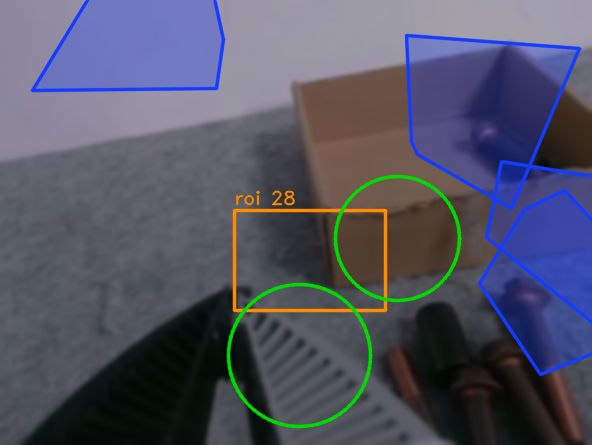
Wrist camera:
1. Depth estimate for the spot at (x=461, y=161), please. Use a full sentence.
Seen from the camera, the spot at (x=461, y=161) lies at a depth of 0.364 m.
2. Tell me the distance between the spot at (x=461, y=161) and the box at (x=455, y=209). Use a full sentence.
In the real scene, the spot at (x=461, y=161) and the box at (x=455, y=209) are separated by 0.111 m, point to point.
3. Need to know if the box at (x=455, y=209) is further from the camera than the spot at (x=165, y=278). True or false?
False
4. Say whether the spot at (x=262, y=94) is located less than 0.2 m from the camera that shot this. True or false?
False
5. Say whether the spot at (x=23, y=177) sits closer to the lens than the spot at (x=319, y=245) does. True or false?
False
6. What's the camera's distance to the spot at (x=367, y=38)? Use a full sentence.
Along the camera's viewing axis, the spot at (x=367, y=38) is 0.445 m out.
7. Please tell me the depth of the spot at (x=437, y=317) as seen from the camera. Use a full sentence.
The range from the camera to the spot at (x=437, y=317) is 0.250 m.
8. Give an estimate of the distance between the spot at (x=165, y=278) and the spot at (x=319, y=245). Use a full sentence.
Measured in 3D, the distance from the spot at (x=165, y=278) to the spot at (x=319, y=245) is 0.091 m.
